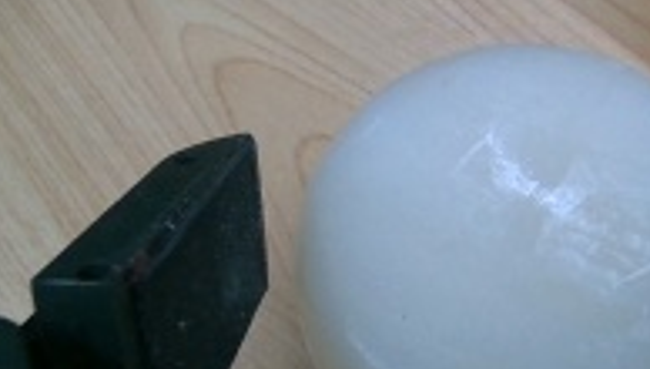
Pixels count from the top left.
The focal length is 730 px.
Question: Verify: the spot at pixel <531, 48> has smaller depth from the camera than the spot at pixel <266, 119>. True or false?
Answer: True.

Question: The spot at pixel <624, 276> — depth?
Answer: 0.087 m or so.

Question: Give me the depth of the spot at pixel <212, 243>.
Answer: 0.084 m, roughly.

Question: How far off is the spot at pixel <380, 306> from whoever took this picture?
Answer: I'd say 0.095 m.

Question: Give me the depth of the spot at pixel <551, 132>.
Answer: The camera is 0.082 m from the spot at pixel <551, 132>.

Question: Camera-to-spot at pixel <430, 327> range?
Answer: Estimated at 0.091 m.

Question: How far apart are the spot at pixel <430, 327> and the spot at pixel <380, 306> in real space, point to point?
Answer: About 0.007 m.

